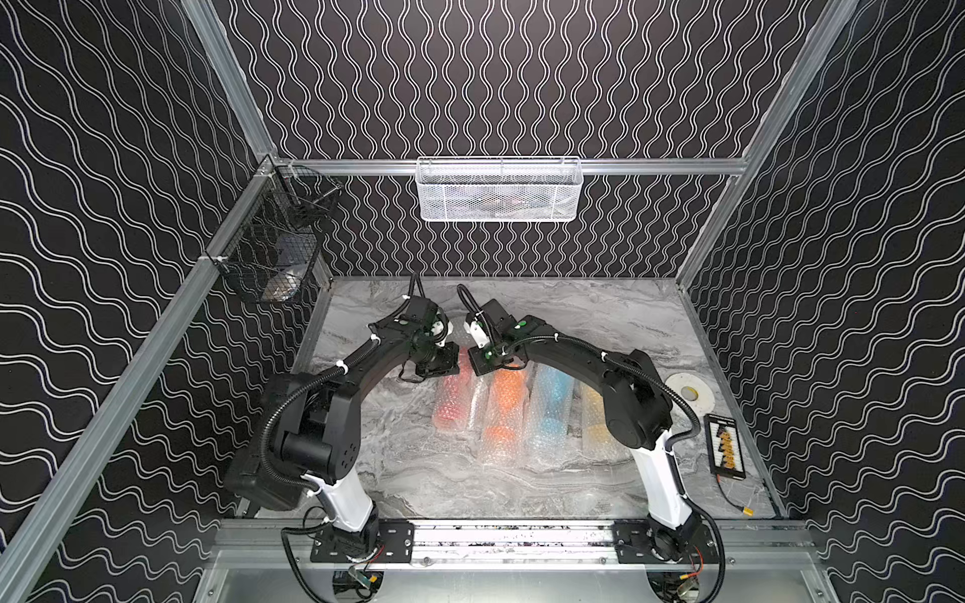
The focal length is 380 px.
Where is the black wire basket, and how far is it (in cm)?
(267, 249), 95.4 cm
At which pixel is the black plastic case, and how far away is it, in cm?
(262, 478), 66.7 cm
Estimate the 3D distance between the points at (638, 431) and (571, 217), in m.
0.56
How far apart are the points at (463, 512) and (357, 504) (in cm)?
26.6
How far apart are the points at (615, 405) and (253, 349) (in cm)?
82.5
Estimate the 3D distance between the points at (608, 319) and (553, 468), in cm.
48.9
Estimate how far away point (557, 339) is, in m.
0.65
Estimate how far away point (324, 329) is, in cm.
110.6
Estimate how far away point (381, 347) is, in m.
0.60
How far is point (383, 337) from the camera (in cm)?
63.6
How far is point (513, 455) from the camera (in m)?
0.80
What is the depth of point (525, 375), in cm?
93.3
